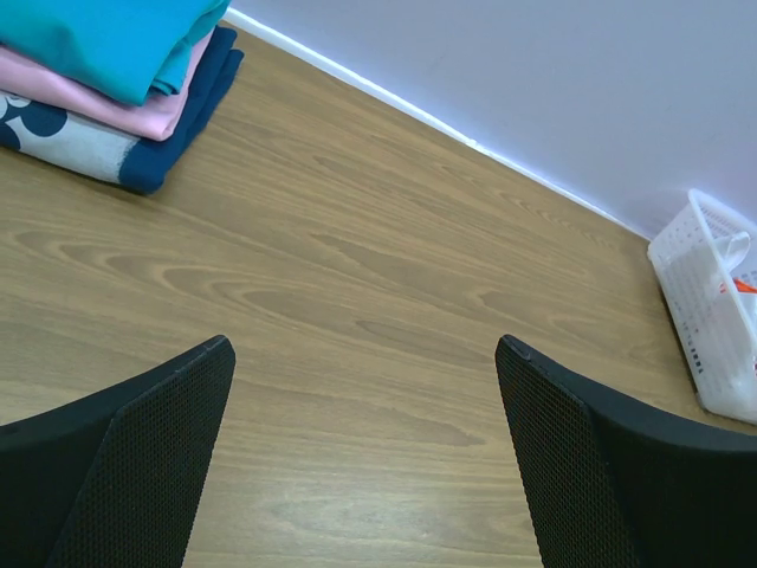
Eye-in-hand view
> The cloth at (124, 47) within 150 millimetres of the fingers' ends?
No.
